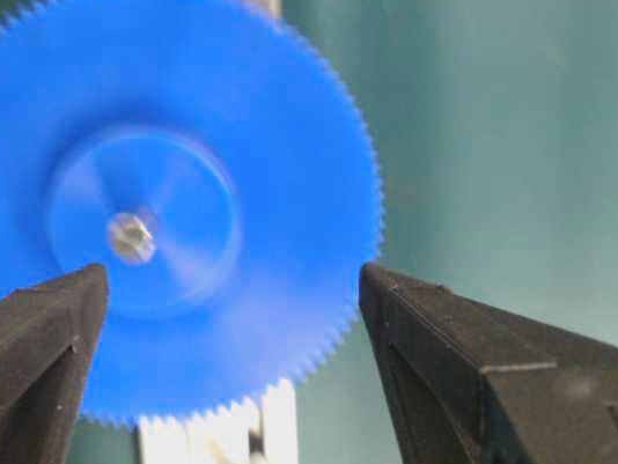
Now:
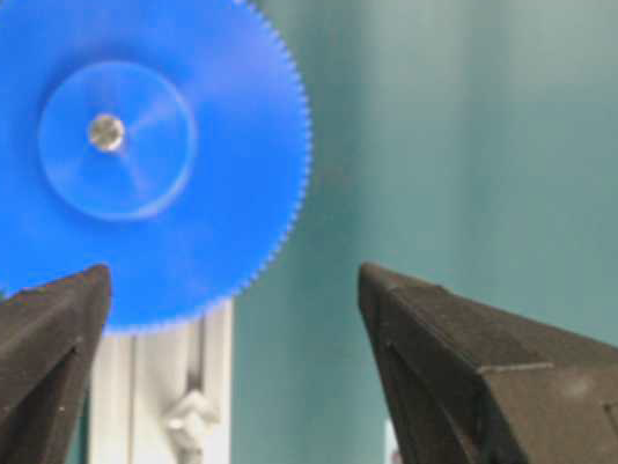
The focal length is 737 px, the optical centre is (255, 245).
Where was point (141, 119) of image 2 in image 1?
[172, 203]
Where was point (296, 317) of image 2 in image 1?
[361, 354]
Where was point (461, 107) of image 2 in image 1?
[556, 100]
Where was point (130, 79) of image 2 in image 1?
[152, 153]
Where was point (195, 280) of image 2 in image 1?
[250, 369]
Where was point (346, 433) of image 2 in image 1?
out of view
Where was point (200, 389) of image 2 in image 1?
[262, 453]
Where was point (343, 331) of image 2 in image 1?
hidden
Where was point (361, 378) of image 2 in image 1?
hidden
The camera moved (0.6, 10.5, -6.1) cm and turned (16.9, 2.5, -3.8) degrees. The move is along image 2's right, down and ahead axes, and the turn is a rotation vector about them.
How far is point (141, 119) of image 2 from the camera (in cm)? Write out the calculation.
Same point in image 1: (172, 203)
Lens distortion: small
With the camera's turn undone = (172, 203) rotated by (-16.9, -2.5, 3.8) degrees = (132, 417)
Shift in y = 417 - 119 = 298 px
Pixels from centre = 417 - 245 = 172 px
Depth = (focal length * move down - pixels from centre * move ahead) / shift = (737 * 10.5 - 172 * (-6.1)) / 298 = (7738.5 - (-1049.2)) / 298 = 8787.7 / 298 = 29.5 cm
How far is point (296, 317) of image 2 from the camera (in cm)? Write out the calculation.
Same point in image 1: (361, 354)
Lens distortion: small
With the camera's turn undone = (361, 354) rotated by (-16.9, -2.5, 3.8) degrees = (321, 599)
Shift in y = 599 - 317 = 282 px
Pixels from centre = 599 - 245 = 354 px
Depth = (focal length * move down - pixels from centre * move ahead) / shift = (737 * 10.5 - 354 * (-6.1)) / 282 = (7738.5 - (-2159.4)) / 282 = 9897.9 / 282 = 35.1 cm
